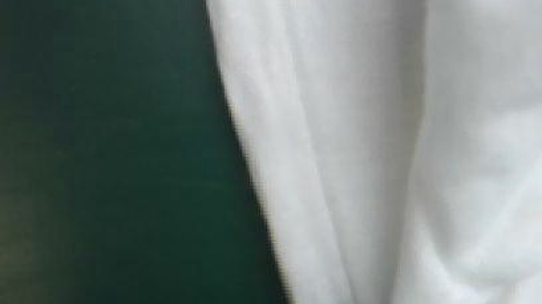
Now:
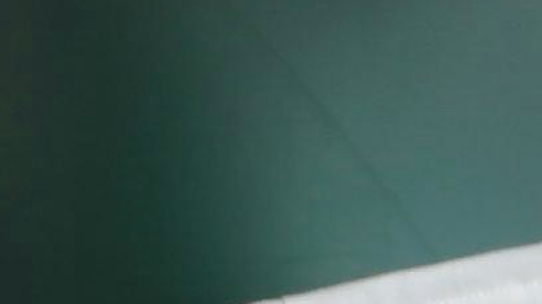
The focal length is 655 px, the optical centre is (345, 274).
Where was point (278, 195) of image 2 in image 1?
out of view
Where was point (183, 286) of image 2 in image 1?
out of view
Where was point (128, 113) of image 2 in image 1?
out of view
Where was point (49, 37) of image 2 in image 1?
out of view
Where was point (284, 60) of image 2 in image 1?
out of view
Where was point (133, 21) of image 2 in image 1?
out of view
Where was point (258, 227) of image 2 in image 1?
out of view
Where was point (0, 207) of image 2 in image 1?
out of view
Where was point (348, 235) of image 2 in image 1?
out of view
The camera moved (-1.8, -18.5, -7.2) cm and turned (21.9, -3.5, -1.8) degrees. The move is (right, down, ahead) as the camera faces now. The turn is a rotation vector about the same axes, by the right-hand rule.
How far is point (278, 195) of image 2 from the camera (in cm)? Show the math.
Same point in image 1: out of view, so can't triangulate
Estimated depth ≈ 20.7 cm
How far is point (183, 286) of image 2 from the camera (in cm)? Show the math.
Same point in image 1: out of view, so can't triangulate
Estimated depth ≈ 20.1 cm
